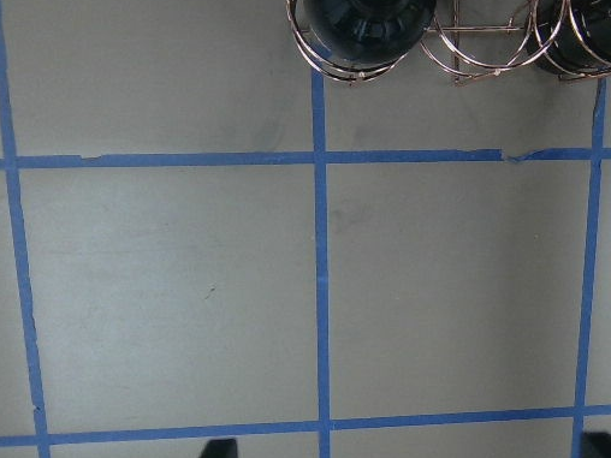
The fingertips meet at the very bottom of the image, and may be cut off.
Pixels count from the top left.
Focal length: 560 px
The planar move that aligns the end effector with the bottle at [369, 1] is 0.9 centimeters to the left and 16.0 centimeters up.
